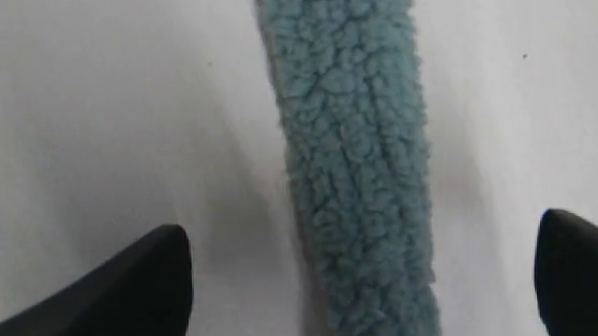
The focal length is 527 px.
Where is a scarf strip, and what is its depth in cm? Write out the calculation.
Position in the image: (353, 154)
Endpoints: (286, 163), (426, 140)
Size in pixels = √((426 − 286)² + (163 − 140)²) = 142 px
Physical size ≈ 3.4 cm
Depth = focal length × physical size / size in pixels = 527 × 3.4 / 142 = 12.6 cm
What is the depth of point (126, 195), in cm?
12.4
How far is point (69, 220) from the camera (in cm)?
12.2
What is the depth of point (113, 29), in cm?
11.8
